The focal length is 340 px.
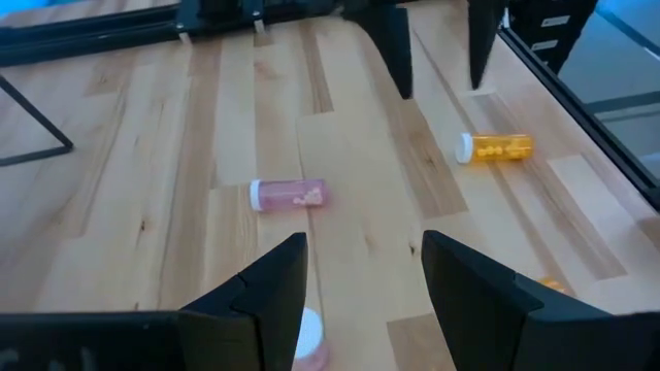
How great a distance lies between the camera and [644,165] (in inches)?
11.31

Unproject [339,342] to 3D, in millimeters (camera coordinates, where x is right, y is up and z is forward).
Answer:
(4, -104, 224)

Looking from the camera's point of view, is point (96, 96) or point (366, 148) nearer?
point (366, 148)

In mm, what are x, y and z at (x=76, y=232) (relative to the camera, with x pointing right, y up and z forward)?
(-230, -39, 296)

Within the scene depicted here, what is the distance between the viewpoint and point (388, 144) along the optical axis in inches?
12.99

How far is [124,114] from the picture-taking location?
15.50 inches

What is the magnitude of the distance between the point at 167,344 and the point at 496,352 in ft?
0.199

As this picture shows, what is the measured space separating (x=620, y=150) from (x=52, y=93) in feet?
2.131

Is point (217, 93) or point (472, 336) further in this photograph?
point (217, 93)

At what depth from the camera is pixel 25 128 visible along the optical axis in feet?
1.288

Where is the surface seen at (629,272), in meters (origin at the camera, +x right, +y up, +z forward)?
(0.211, -0.060, 0.236)

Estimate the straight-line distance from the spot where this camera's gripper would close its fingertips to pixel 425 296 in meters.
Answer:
0.151

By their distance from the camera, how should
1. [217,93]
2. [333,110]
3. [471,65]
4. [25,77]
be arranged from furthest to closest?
1. [25,77]
2. [217,93]
3. [333,110]
4. [471,65]

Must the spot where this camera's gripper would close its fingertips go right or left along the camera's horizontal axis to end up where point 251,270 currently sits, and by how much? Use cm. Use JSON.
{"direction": "left", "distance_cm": 2.9}

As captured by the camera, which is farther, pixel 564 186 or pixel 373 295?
pixel 564 186

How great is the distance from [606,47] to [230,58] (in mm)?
2200

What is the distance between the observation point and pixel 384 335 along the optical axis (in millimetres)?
224

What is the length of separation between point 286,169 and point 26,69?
45.1 centimetres

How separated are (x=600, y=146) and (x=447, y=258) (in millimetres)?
314

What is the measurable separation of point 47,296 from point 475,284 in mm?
325

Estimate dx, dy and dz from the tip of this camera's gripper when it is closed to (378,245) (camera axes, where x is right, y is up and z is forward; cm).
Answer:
(2.6, -2.6, 15.5)

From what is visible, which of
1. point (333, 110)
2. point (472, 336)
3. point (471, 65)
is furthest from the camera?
point (333, 110)

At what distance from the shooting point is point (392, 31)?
245mm

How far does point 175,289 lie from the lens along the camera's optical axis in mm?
256

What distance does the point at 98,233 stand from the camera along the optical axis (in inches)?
11.55

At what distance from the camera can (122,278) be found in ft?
0.869

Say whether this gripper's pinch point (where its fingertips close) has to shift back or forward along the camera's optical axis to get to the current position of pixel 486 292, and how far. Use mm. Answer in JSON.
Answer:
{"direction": "back", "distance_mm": 41}
